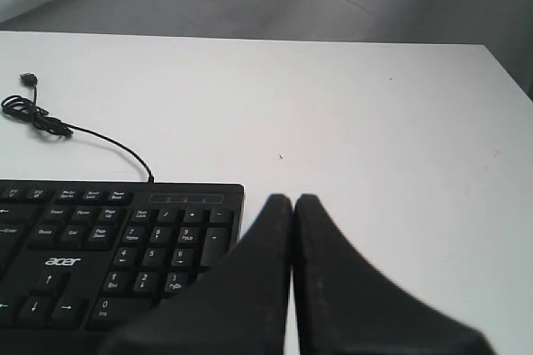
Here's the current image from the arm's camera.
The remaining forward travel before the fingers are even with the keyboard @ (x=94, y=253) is 6.7 in.
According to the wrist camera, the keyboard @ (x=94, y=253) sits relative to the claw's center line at 4.9 in down.
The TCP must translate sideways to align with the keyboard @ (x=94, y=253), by 5.4 in left.
